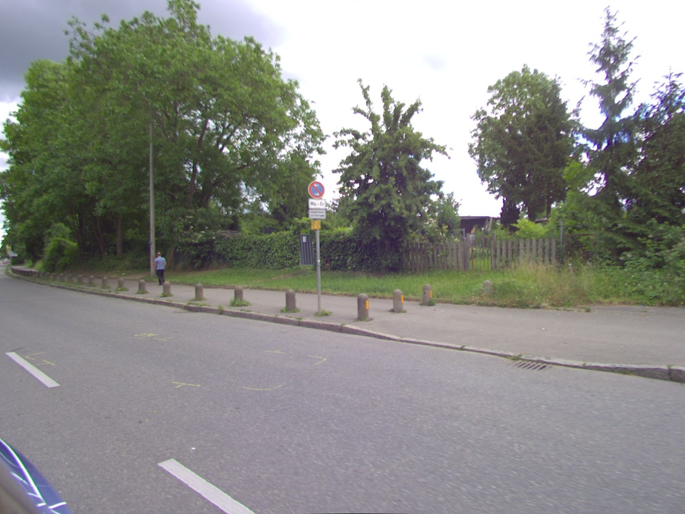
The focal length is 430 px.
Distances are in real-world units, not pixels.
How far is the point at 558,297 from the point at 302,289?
9240mm

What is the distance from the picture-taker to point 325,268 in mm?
22379

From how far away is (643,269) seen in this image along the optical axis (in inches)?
495

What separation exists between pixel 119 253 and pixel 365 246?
28.3m

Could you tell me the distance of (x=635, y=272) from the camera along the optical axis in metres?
11.3

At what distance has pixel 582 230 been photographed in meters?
17.3

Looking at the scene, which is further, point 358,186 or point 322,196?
point 322,196

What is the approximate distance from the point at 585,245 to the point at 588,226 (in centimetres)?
74

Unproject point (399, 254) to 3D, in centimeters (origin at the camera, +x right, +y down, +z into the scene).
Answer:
(267, -12, 1969)

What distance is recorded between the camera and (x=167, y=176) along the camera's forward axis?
28440 millimetres

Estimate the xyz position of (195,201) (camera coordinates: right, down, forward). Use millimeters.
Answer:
(-10154, -3713, 30056)

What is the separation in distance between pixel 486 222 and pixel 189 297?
98.3 ft

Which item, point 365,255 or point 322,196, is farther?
point 322,196

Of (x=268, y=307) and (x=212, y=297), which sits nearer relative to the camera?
(x=268, y=307)

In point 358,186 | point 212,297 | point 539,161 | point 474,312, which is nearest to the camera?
point 474,312

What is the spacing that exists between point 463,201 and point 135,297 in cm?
3633

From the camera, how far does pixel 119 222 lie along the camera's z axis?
37.4 metres

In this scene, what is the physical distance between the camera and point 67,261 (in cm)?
4696

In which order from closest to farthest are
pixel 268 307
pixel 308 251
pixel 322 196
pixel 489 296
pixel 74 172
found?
pixel 489 296
pixel 268 307
pixel 308 251
pixel 322 196
pixel 74 172

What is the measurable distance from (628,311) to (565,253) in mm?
6164

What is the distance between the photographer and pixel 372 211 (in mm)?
17763

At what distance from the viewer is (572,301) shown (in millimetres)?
10301

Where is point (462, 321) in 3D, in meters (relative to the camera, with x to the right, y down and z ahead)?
(2.62, 1.35, 9.19)
